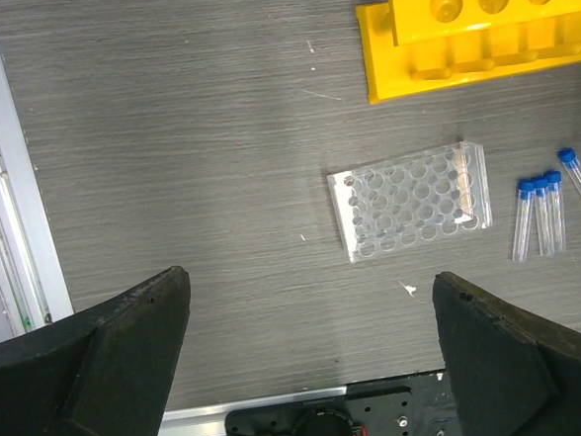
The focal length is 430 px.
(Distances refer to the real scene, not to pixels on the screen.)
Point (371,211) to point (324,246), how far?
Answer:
2.2 inches
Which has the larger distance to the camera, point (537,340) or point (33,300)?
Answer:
point (33,300)
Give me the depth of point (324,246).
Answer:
15.9 inches
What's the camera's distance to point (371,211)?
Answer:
15.4 inches
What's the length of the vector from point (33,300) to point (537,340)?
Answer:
17.8 inches
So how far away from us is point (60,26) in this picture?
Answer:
13.5 inches
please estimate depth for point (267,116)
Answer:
14.5 inches
